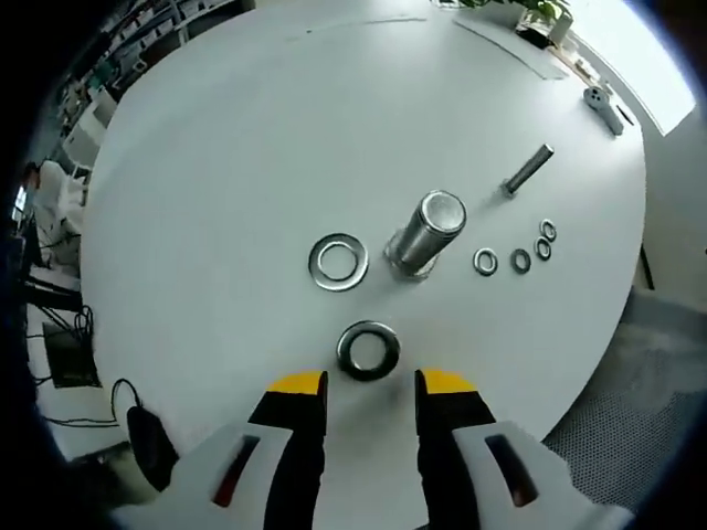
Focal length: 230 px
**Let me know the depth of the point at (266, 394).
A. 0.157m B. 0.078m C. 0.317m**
B

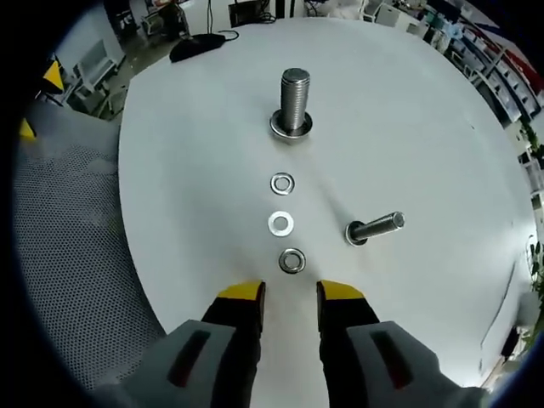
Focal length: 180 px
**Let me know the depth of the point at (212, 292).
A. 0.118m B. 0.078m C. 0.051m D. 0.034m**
A

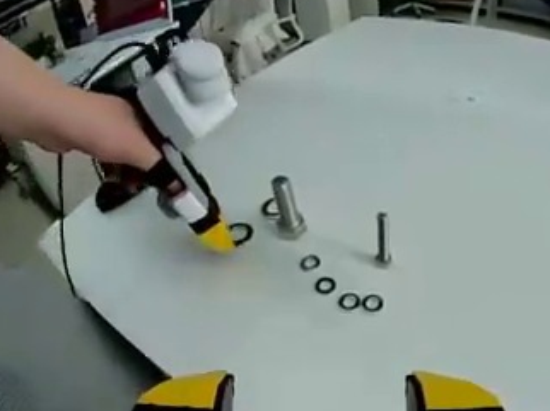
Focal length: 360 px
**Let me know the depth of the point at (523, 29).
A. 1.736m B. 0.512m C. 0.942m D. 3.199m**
D

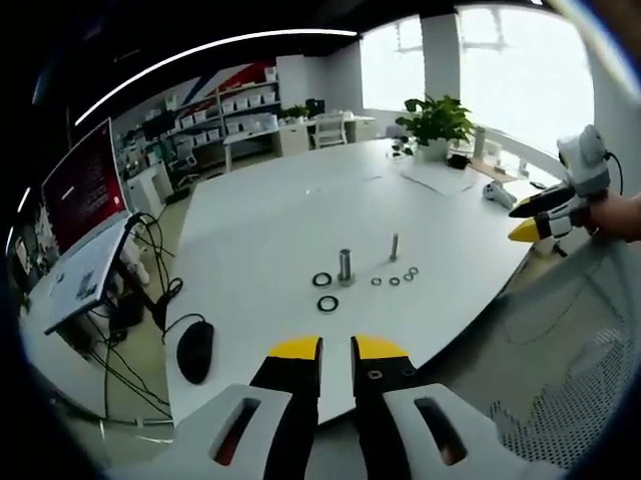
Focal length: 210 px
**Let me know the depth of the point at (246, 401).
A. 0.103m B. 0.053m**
B

